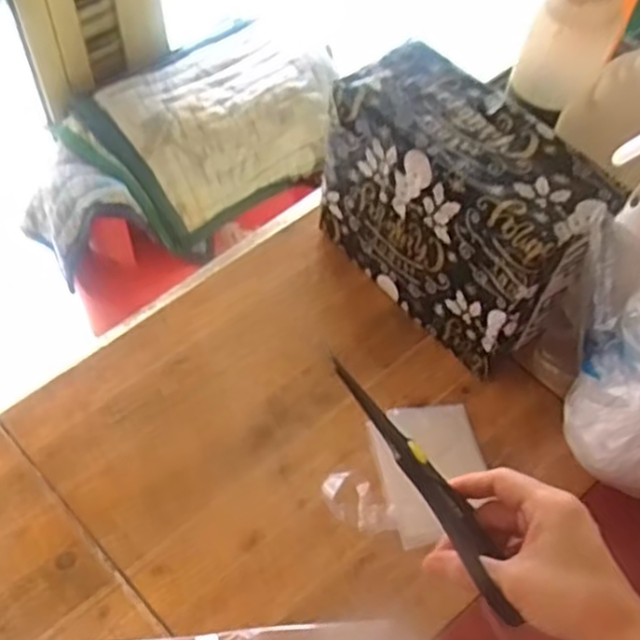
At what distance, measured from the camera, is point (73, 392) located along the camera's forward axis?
0.646 meters

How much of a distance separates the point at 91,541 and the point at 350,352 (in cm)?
28.9

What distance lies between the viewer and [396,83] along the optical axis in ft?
2.137

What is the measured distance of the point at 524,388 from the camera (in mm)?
673

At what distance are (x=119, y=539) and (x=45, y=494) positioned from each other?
7.8 centimetres

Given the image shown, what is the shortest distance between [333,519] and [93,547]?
0.201 metres

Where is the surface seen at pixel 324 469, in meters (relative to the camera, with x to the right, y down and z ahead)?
(0.003, 0.133, 0.619)

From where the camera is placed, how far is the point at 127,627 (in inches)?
20.53

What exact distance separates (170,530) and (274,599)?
0.347 feet

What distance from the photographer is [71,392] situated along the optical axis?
64.6 centimetres

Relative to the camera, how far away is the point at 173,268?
49.35 inches

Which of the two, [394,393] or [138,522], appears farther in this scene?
[394,393]

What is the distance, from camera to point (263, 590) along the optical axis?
21.80 inches

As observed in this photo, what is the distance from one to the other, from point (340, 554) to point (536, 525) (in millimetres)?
211

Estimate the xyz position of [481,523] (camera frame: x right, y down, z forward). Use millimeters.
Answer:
(102, 131, 450)

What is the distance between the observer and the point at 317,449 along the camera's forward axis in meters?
0.630

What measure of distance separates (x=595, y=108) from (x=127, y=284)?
84.5 cm

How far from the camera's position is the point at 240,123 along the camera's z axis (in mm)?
1278

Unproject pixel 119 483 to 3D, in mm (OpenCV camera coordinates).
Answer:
(-174, 143, 600)
